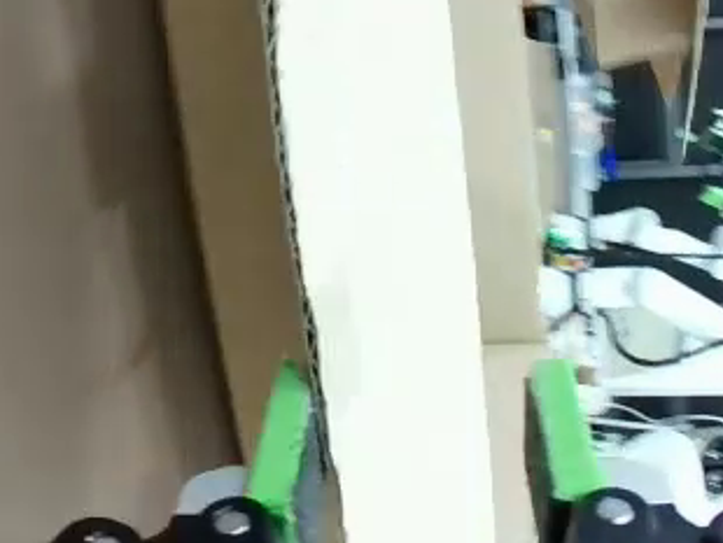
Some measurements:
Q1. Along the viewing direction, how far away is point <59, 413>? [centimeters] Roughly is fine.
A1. 23 centimetres

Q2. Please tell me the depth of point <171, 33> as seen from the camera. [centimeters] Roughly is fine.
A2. 28 centimetres

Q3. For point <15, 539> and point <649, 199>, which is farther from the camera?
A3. point <649, 199>

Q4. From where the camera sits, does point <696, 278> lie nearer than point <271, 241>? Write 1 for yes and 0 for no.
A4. 0

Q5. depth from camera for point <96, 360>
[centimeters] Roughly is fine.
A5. 25 centimetres

